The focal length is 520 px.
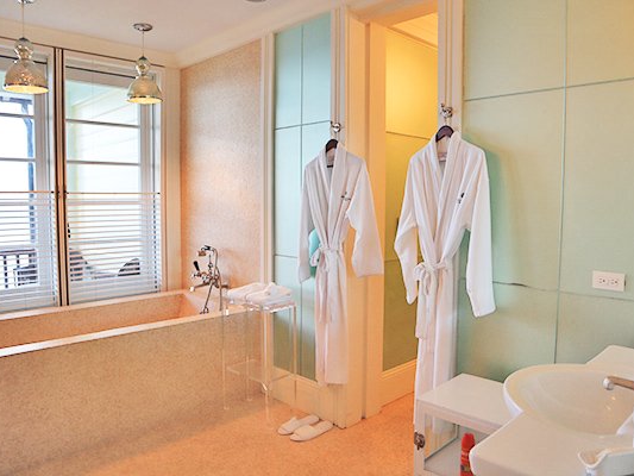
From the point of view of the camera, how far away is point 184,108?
177 inches

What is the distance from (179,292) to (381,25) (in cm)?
267

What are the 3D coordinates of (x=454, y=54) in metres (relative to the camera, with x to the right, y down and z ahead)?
(0.69, -0.91, 2.56)

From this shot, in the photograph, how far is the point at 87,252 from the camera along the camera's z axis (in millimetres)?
4133

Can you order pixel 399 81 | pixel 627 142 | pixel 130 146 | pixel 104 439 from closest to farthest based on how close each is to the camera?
pixel 627 142
pixel 104 439
pixel 399 81
pixel 130 146

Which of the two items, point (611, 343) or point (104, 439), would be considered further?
point (104, 439)

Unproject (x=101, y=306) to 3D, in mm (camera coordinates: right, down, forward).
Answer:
(-1635, 520, 3953)

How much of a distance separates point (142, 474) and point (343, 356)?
1253 millimetres

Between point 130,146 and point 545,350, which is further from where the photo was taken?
point 130,146

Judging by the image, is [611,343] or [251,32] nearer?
[611,343]

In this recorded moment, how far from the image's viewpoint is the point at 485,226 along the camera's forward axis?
2383 mm

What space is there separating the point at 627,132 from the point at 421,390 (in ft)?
4.98

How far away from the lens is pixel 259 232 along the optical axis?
3.78m

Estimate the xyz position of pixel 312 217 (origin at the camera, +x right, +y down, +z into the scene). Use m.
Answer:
(-0.03, -0.13, 3.23)

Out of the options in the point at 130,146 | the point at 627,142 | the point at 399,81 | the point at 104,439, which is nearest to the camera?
the point at 627,142

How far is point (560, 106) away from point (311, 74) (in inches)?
63.3

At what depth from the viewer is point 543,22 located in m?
2.28

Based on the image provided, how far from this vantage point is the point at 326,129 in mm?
3246

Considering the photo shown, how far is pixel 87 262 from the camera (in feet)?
13.6

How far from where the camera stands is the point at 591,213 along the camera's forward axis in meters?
2.17

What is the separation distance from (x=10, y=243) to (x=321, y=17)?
2717mm

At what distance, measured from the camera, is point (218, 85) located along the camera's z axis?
4.11 m

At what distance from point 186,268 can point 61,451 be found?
2.01 meters
